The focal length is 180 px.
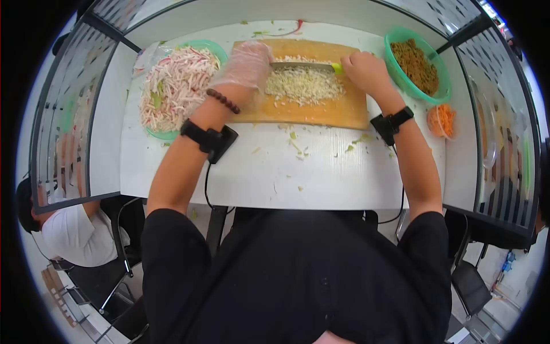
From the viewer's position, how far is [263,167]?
1.201 ft

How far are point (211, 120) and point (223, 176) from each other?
6.47 inches

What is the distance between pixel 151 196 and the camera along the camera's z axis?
222 mm

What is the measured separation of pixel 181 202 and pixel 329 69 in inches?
14.91

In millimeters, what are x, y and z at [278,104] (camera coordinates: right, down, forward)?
(-13, -157, 334)

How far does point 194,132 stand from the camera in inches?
8.87

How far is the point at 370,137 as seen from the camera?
0.357 metres

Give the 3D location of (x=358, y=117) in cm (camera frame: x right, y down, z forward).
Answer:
(15.9, -13.9, 34.0)

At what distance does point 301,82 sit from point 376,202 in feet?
1.033

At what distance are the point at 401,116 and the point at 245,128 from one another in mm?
311

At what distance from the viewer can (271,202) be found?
0.374 metres

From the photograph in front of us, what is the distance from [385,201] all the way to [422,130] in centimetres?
22.8

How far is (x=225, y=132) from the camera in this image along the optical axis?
0.941ft

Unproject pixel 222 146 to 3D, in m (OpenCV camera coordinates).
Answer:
(-0.111, -0.062, 0.295)

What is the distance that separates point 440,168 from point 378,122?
0.887 ft

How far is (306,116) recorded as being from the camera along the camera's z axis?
33.6 centimetres

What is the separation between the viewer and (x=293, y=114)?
0.338 m

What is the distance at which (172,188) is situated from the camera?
0.723 ft
